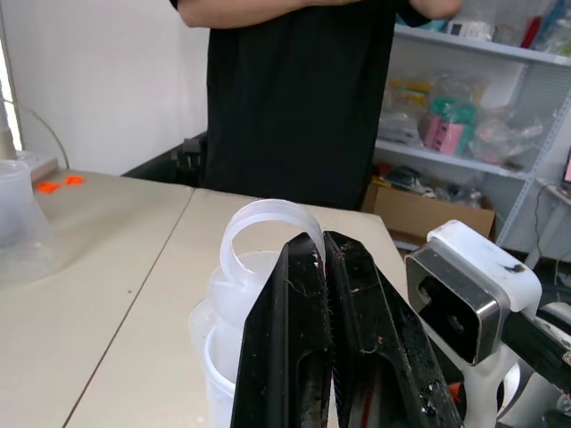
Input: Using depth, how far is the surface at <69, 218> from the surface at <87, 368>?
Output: It comes to 28.9 cm.
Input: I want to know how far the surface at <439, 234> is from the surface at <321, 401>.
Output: Just about 10.7 cm.
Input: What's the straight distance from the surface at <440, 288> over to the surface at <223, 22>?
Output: About 61.5 cm apart.
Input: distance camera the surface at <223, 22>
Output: Roughly 60.1 cm.
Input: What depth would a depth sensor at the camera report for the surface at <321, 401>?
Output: Roughly 6.2 cm.
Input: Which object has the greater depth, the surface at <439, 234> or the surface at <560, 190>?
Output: The surface at <560, 190>, I'd say.
